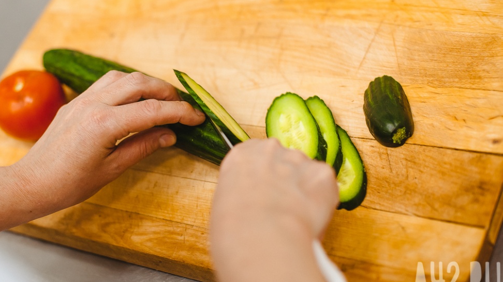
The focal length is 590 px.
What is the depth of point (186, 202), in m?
0.41
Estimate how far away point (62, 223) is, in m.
0.43
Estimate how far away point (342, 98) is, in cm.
41.4
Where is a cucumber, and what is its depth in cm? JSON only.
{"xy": [97, 67], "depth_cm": 46.5}
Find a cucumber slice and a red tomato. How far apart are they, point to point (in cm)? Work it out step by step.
Cucumber slice: at (350, 174), depth ≈ 37.6 cm
Red tomato: at (27, 103), depth ≈ 44.8 cm
Gap in the image plane ≈ 23.2 cm
Depth gap = 44.8 - 37.6 = 7.2 cm
Distance = √(gap in the image plane² + depth gap²) = √(23.2² + 7.2²) = 24.3 cm
